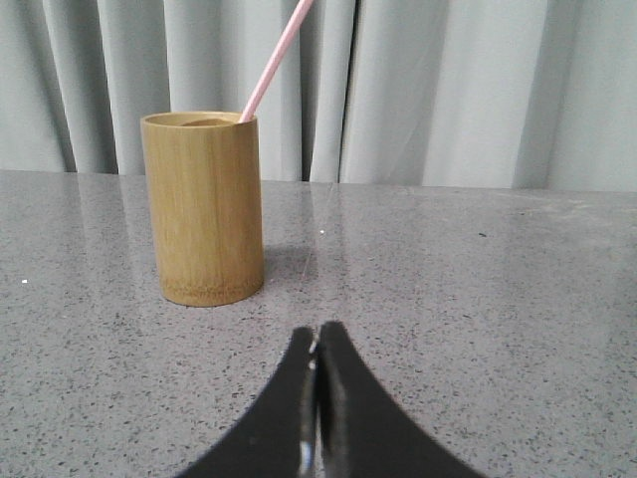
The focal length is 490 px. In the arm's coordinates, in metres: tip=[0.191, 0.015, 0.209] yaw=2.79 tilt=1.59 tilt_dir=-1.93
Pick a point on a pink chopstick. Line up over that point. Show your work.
Pink chopstick: pixel (293, 29)
Where the gripper would land: below the picture
Offset right in the picture ≈ -0.016 m
Offset up in the picture ≈ 0.272 m
Picture right, in the arm's axes = (cos(yaw), sin(yaw)) = (cos(2.79), sin(2.79)) = (-0.939, 0.344)
Picture up, in the arm's axes = (-sin(yaw), cos(yaw)) = (-0.344, -0.939)
Move = offset right · picture right + offset up · picture up = -0.016 · (-0.939, 0.344) + 0.272 · (-0.344, -0.939) = (-0.079, -0.261) m
New position = tip + move = (0.191, 0.015) + (-0.079, -0.261) = (0.112, -0.246) m
Distance to move = √((-0.079)² + (-0.261)²) = 0.273 m
Lined up before moving (within 0.02 m)? 0.273 ≥ 0.02, so no
